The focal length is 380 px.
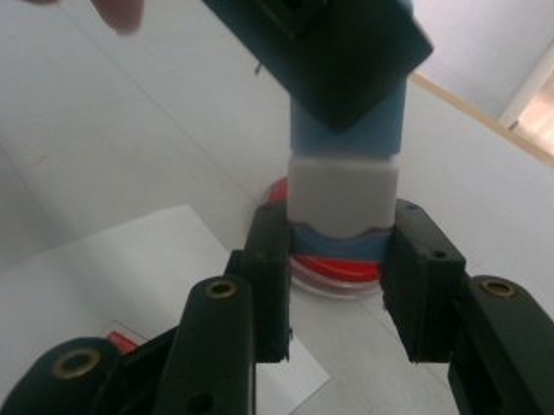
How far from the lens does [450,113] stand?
1.253ft

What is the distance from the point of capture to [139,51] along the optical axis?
0.304m

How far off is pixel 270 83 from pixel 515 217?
0.221 meters

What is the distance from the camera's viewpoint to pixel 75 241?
16.5 centimetres

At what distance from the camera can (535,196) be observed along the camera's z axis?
29.9cm

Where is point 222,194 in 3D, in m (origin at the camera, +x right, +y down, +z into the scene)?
(-0.029, -0.007, 0.209)

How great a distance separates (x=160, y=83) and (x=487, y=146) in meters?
0.294

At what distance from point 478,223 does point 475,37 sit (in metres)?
1.488

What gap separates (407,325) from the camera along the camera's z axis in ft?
0.251

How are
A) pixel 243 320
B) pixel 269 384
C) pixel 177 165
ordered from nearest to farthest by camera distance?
1. pixel 243 320
2. pixel 269 384
3. pixel 177 165

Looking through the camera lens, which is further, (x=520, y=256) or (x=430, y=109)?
(x=430, y=109)

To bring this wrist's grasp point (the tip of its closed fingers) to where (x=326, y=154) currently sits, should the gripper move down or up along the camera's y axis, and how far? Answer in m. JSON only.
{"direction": "up", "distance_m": 0.018}

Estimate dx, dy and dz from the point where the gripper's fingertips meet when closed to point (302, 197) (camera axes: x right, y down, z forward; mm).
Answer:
(-11, -8, -27)

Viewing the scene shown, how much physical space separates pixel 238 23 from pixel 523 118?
9.125 ft

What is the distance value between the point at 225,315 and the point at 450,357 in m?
0.046

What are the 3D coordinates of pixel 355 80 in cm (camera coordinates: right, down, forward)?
(1.5, -2.4, 6.9)

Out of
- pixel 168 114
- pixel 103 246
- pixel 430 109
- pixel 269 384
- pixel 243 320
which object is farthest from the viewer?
pixel 430 109

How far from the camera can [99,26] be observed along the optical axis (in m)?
0.313

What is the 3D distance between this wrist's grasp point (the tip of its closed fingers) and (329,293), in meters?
0.073

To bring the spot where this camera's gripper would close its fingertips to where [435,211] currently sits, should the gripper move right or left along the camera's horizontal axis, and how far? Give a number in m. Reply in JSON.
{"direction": "right", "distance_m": 0.091}

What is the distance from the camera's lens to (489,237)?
24.1cm

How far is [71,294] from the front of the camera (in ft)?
0.486

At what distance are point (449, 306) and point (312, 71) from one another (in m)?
0.052

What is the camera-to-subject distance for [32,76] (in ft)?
0.797

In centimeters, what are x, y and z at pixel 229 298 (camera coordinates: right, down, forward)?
(-0.8, 1.6, 6.7)

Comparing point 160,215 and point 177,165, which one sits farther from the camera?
point 177,165

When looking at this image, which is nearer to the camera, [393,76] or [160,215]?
[393,76]
